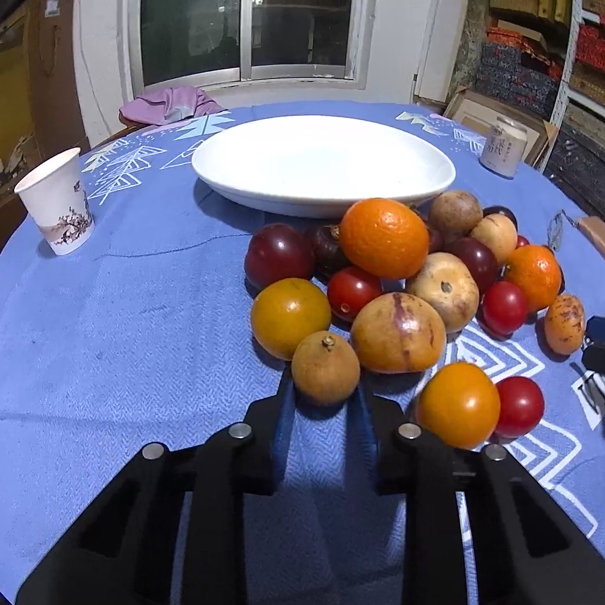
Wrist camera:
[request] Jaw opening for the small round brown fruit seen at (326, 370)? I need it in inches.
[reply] Probably around 1.0 inches.
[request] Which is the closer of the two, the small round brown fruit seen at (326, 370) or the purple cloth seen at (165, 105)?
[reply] The small round brown fruit is closer.
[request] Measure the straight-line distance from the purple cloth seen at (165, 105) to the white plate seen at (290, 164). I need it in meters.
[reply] 0.921 meters or so.
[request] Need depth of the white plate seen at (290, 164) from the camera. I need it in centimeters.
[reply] I'd estimate 27.4 centimeters.
